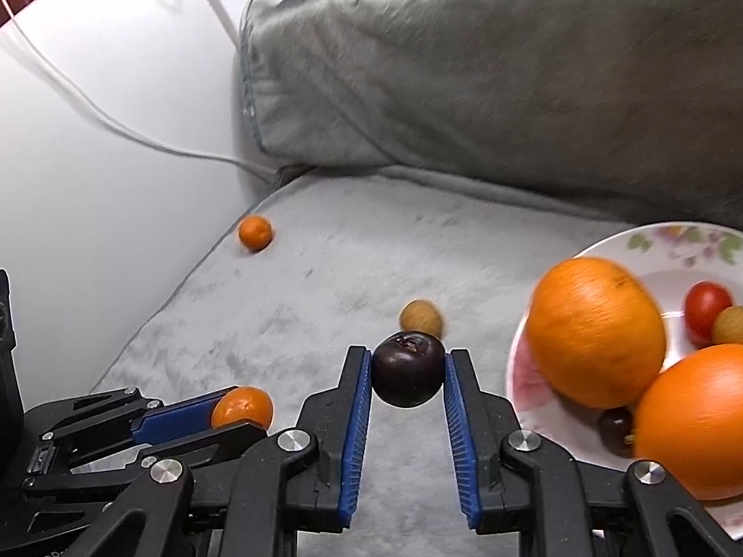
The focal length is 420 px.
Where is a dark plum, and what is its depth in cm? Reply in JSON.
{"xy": [407, 371], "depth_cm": 11.6}
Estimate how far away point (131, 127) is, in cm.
38.2
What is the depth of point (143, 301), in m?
0.427
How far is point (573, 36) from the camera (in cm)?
19.6
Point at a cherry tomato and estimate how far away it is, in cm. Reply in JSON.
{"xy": [708, 305], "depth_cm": 16.9}
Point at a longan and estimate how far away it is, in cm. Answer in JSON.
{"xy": [739, 327], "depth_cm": 14.1}
